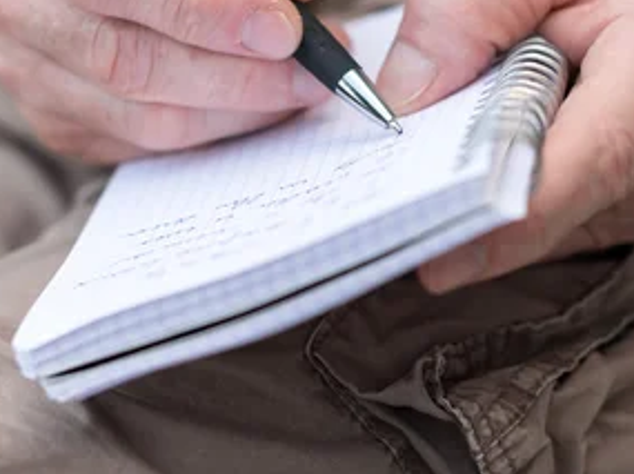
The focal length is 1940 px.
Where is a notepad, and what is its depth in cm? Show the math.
Position in the image: (285, 221)
Opposite edges: (14, 350), (561, 92)
Span in the image = sqrt((561 - 14)^2 + (350 - 92)^2) = 605 px
True span: about 13.6 cm
Distance from the camera = focal length * true span / span in the image = 1940 * 13.6 / 605 = 43.6 cm
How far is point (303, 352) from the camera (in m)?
0.482
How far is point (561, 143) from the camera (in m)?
0.443
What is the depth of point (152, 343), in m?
0.436
